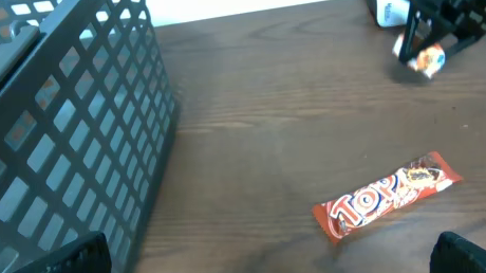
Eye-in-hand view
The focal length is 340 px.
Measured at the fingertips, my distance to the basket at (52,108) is 21.3 cm.
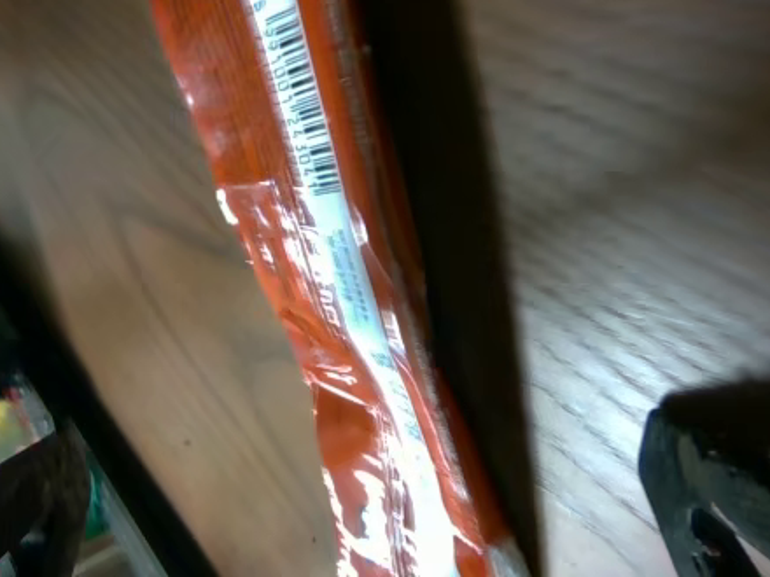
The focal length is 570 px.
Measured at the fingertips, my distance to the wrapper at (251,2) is 8.2 cm.
